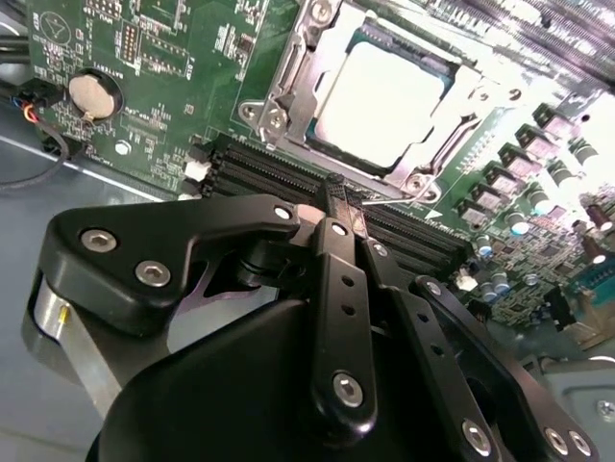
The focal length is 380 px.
Query: How far is the spot at pixel [20, 96] located from the spot at pixel [553, 256]? Use mm. Leave out the unit.
Result: 265
Query: I need to know which of the spot at pixel [553, 256] and the spot at pixel [157, 50] is farther from the camera.
Result: spot at pixel [553, 256]
Query: What is the depth value of the spot at pixel [20, 96]? Use mm. Leave out the unit.
Result: 159
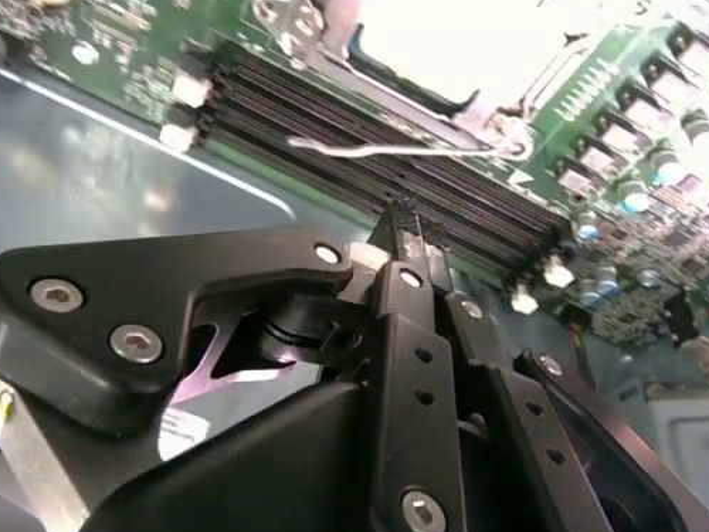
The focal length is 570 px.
Query: How far is the spot at pixel [67, 331] located from the spot at pixel [403, 241]? Use mm. Leave out the unit.
Result: 88
Query: I need to know which of the spot at pixel [67, 331] and the spot at pixel [403, 241] is farther from the camera.
Result: spot at pixel [403, 241]
Query: What is the depth value of the spot at pixel [528, 487]? Use mm. Leave out the unit.
Result: 75
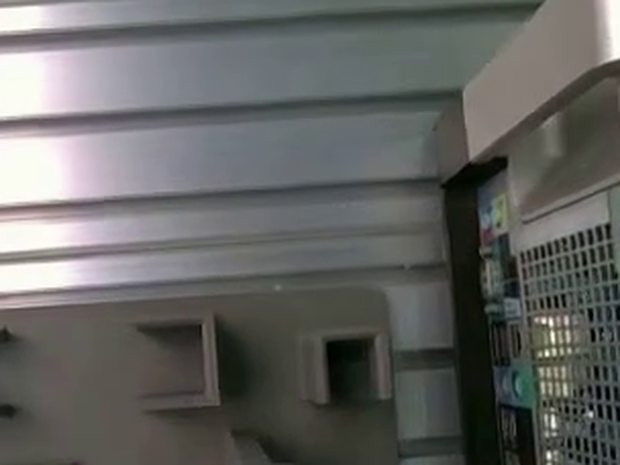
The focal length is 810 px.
Query: How far is the spot at pixel [602, 311] located from the spot at pixel [488, 400]? Use mm. Leave out the unit.
Result: 108
Query: I need to know which of the spot at pixel [311, 109] and the spot at pixel [207, 392] is farther from the camera.
Result: spot at pixel [311, 109]
Query: What is the depth value of the spot at pixel [602, 311]? Use mm. Leave out the unit.
Result: 260
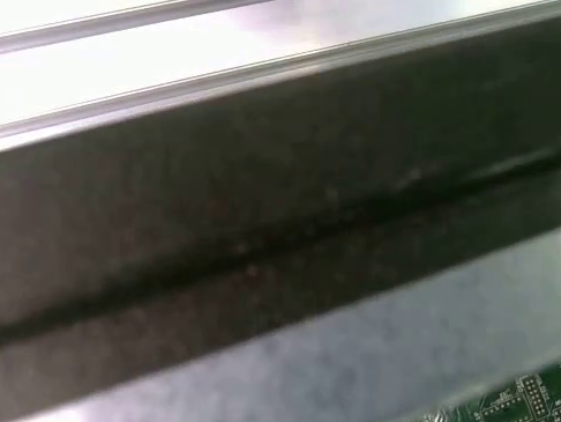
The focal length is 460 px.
Query: How far is the spot at pixel [307, 50] located from the spot at pixel [215, 4]? Use mm. Leave out the unit.
Result: 48
Query: What is the depth value of the spot at pixel [361, 30]? Use mm. Leave out the unit.
Result: 227
